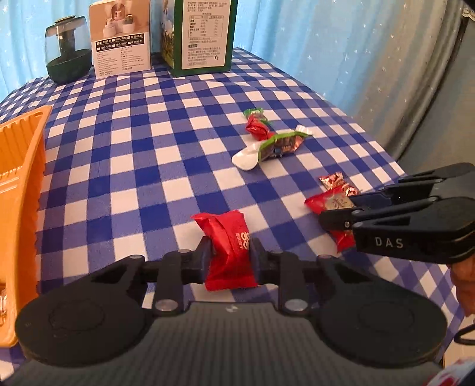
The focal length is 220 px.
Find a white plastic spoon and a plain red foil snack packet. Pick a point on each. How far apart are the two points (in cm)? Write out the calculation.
White plastic spoon: at (246, 159), depth ≈ 24.6 cm
Plain red foil snack packet: at (229, 246), depth ≈ 14.4 cm
Gap across the image ≈ 7.4 cm
Depth gap = 24.6 - 14.4 = 10.2 cm
Straight-line distance = √(gap across the image² + depth gap²) = √(7.4² + 10.2²) = 12.6 cm
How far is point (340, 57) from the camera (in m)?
0.683
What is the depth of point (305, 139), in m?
0.304
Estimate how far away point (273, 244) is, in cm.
19.1
